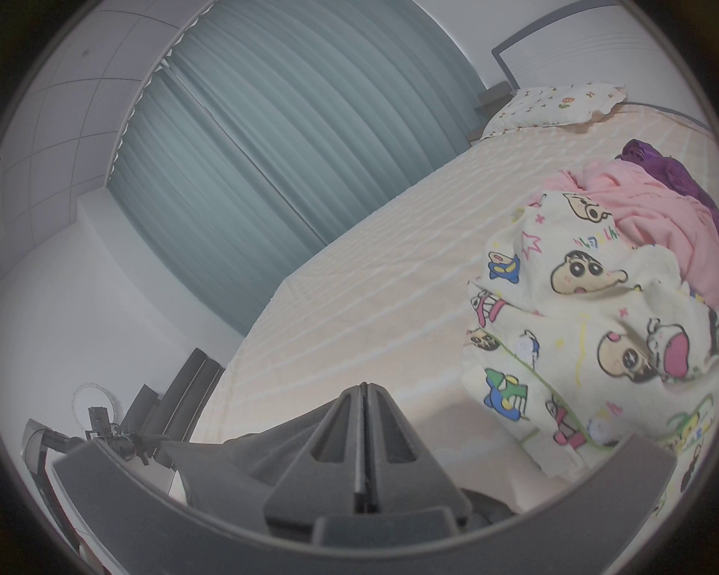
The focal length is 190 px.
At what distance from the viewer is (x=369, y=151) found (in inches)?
45.80

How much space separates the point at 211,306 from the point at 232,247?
0.919 metres

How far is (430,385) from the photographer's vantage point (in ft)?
0.616

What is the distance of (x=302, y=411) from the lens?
27.1cm

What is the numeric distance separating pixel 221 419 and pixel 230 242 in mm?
1579

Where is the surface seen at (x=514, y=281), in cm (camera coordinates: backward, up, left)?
(-13.5, 0.5, -12.8)

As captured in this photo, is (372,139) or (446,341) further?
(372,139)

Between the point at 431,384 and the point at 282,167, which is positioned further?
the point at 282,167

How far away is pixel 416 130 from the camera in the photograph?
107.7cm

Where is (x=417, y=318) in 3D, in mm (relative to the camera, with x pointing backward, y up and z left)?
(-273, -44, -84)

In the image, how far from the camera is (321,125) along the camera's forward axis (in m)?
1.068

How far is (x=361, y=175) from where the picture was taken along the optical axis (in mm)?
1250

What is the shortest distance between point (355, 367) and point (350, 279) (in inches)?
11.37

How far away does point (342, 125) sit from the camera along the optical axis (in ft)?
3.506

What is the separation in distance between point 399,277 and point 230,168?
1.634 metres

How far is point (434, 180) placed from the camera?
0.766 m

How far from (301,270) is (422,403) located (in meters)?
1.085

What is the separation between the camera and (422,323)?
259mm

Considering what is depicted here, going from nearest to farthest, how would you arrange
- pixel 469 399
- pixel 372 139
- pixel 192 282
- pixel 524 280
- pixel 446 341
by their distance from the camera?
pixel 524 280, pixel 469 399, pixel 446 341, pixel 372 139, pixel 192 282

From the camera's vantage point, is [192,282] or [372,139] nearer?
[372,139]

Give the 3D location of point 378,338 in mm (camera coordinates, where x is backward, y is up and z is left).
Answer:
(-294, -78, -30)

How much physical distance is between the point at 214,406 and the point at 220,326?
194.1 centimetres

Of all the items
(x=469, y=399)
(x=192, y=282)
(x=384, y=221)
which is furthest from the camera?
(x=192, y=282)
